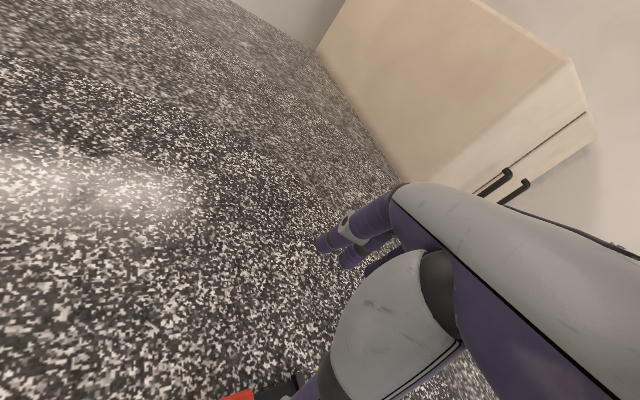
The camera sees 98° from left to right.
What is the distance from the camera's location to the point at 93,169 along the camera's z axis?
393mm

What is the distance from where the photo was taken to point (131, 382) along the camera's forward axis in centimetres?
27.7

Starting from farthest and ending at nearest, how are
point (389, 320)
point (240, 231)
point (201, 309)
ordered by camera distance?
point (240, 231)
point (201, 309)
point (389, 320)

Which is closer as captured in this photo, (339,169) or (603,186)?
(339,169)

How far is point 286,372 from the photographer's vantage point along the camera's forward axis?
0.37 metres

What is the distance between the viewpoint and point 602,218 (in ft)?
4.13

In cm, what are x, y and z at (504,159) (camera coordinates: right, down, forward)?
(72.0, -15.8, 108.7)

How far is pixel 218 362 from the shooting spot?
332mm

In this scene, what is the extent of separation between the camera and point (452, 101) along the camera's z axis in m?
0.97

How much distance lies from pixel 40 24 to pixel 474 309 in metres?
0.78

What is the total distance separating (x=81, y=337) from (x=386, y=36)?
4.532 ft

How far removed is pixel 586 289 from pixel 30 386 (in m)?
0.38

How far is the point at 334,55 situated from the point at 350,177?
940 millimetres

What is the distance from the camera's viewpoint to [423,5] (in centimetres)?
109.9

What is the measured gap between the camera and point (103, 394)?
0.854 feet

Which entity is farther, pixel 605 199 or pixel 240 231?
pixel 605 199

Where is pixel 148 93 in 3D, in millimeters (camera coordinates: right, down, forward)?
(-344, -214, 559)

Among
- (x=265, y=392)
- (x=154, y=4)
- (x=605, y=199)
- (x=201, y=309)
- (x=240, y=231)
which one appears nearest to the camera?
(x=265, y=392)

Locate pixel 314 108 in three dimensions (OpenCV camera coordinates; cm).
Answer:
(-2.1, -34.1, 103.8)

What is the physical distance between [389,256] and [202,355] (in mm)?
266

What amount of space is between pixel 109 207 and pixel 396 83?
1103mm

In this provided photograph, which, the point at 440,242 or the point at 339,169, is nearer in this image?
the point at 440,242

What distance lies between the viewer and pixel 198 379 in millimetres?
310
